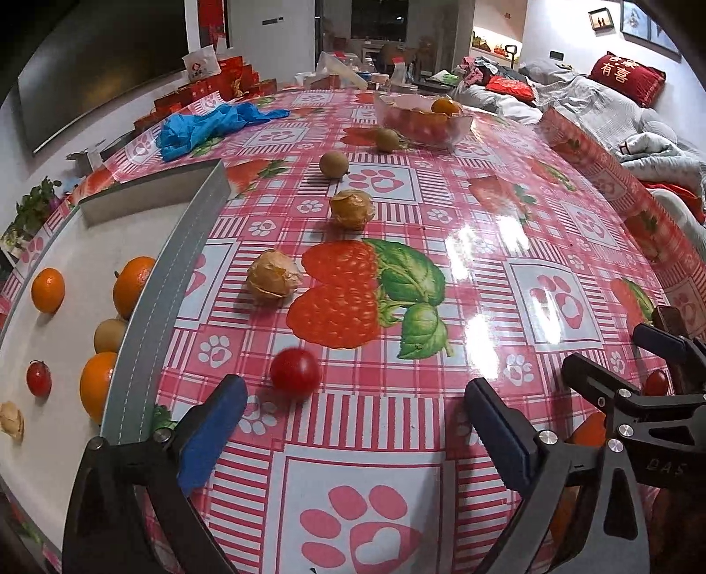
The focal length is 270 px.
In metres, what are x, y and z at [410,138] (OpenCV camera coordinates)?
(0.063, -0.191, 0.273)

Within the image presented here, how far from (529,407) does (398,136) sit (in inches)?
10.94

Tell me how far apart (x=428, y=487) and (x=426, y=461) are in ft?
0.038

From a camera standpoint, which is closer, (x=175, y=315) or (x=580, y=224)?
(x=175, y=315)

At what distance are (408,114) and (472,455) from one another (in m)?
0.314

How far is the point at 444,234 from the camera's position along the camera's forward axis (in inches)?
7.11

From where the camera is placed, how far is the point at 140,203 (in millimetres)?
192

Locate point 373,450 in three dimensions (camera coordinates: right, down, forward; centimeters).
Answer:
(0.7, 6.1, 10.0)

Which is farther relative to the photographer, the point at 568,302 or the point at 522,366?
the point at 568,302

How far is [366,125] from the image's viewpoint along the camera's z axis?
1.057ft

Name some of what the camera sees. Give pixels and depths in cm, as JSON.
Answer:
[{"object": "cherry tomato", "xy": [294, 374], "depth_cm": 10.0}, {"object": "grey tray", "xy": [146, 353], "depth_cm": 10.1}]

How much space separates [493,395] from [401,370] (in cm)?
4.5

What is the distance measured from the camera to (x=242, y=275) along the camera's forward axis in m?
0.153

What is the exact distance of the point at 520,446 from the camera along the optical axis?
0.061m

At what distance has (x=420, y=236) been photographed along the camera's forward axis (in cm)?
17.8

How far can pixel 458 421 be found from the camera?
0.107m

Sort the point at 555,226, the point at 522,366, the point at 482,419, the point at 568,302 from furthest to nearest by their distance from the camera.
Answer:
the point at 555,226 → the point at 568,302 → the point at 522,366 → the point at 482,419

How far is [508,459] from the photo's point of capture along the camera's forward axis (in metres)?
0.065
